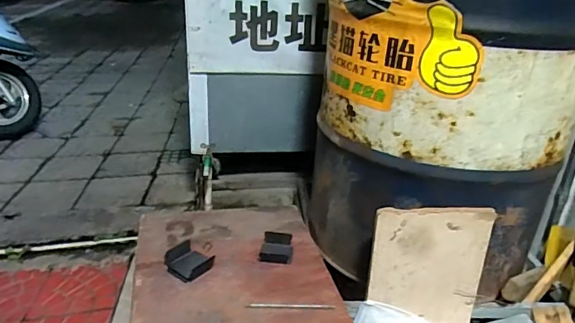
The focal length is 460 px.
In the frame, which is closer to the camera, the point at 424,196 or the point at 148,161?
the point at 424,196

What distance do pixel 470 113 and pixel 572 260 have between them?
0.482 metres

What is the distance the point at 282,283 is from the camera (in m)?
0.823

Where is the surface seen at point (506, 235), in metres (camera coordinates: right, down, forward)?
(0.456, 0.154, 0.966)

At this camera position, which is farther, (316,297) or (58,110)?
(58,110)

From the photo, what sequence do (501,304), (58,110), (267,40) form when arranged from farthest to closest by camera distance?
1. (58,110)
2. (267,40)
3. (501,304)

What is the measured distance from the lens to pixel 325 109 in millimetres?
1062

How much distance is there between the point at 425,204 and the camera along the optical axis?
925 millimetres

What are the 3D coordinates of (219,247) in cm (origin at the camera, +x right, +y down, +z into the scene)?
(-13.3, 16.6, 90.2)

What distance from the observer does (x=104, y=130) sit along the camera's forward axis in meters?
2.402

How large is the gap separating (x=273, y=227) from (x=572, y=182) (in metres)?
0.736

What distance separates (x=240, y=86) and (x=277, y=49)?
0.516 feet

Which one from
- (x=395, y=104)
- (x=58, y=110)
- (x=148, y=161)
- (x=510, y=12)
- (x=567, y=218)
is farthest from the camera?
(x=58, y=110)

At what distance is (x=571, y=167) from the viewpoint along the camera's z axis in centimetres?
111.4

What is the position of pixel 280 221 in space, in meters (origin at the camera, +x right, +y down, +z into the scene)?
(-0.015, 0.131, 1.011)

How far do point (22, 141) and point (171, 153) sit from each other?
80.7cm

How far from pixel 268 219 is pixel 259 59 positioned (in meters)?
0.569

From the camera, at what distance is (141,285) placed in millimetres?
800

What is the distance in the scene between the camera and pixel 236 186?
1.557 metres

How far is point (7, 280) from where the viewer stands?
1400 millimetres

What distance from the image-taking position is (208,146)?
4.544 ft

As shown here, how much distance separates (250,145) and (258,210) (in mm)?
445

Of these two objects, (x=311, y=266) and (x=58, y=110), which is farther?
(x=58, y=110)
